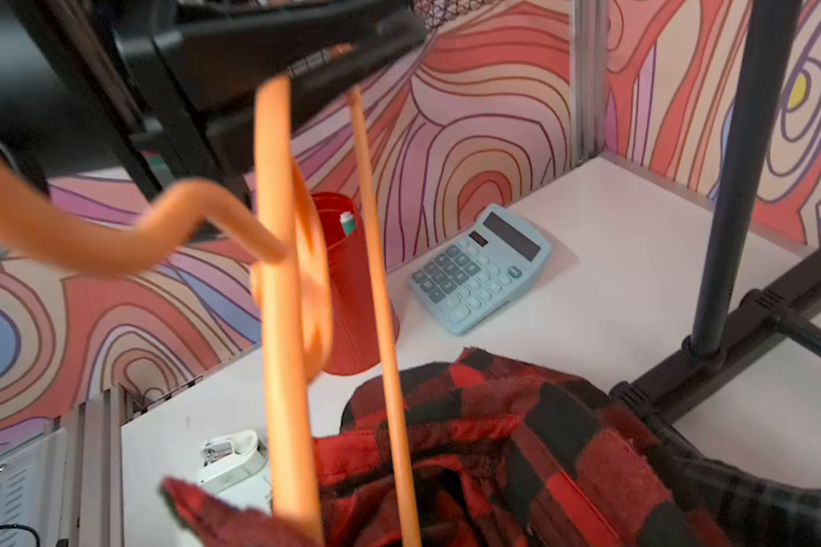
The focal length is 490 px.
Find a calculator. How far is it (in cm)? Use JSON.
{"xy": [481, 272], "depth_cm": 56.6}
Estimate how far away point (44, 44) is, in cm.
12.4
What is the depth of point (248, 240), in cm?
11.0
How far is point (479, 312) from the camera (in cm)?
53.4
